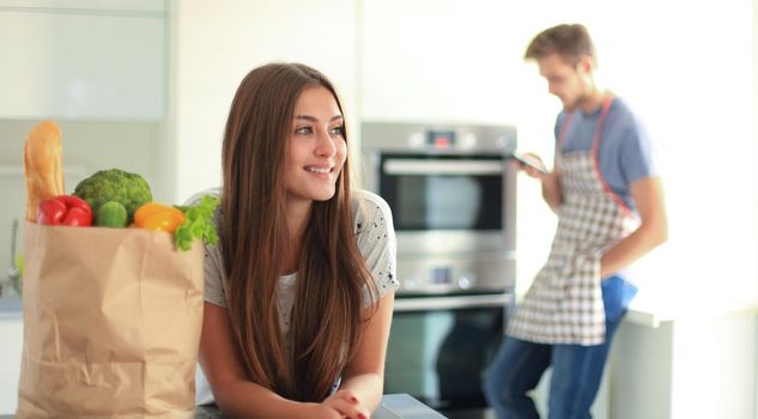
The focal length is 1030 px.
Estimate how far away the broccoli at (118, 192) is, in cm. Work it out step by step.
Opposite edges: (73, 194), (152, 194)
True size ≈ 7.9 cm
Size in the image = 152 - 73 = 79 px
Distance from the camera = focal length × true size / size in the image = 1030 × 7.9 / 79 = 103.0 cm
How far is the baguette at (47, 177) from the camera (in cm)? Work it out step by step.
Opposite edges: (33, 127), (37, 221)
True size ≈ 9.1 cm
Size in the image = √((37 - 33)² + (221 - 127)²) = 94 px
Distance from the camera = focal length × true size / size in the image = 1030 × 9.1 / 94 = 99.7 cm
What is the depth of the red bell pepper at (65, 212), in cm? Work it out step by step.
Opposite edges: (38, 209), (92, 212)
True size ≈ 5.1 cm
Size in the image = √((92 - 38)² + (212 - 209)²) = 54 px
Distance from the camera = focal length × true size / size in the image = 1030 × 5.1 / 54 = 97.3 cm
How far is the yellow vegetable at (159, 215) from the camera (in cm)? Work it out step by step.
Opposite edges: (134, 213), (184, 220)
True size ≈ 4.9 cm
Size in the image = √((184 - 134)² + (220 - 213)²) = 50 px
Distance from the camera = focal length × true size / size in the image = 1030 × 4.9 / 50 = 100.9 cm
